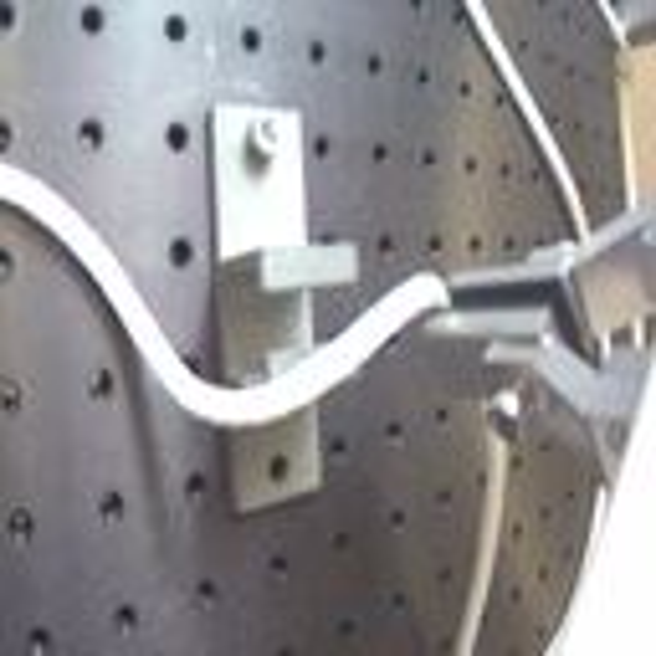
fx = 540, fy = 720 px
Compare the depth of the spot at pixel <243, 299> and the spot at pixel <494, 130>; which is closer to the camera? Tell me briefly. The spot at pixel <243, 299>, it seems.
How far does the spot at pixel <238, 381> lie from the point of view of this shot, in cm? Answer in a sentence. It's about 14.0 centimetres away.
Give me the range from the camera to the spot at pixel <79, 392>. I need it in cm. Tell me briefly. Somewhere near 12.4 centimetres.
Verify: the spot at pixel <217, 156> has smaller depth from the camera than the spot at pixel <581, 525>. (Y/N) Y
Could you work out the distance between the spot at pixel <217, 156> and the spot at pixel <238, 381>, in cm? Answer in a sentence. It's about 4.6 centimetres.
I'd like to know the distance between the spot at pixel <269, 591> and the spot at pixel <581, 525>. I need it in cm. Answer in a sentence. I'd say 19.2 centimetres.
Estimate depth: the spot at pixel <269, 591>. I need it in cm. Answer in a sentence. Its depth is about 15.5 centimetres.
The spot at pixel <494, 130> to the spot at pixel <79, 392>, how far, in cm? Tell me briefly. roughly 17.9 centimetres
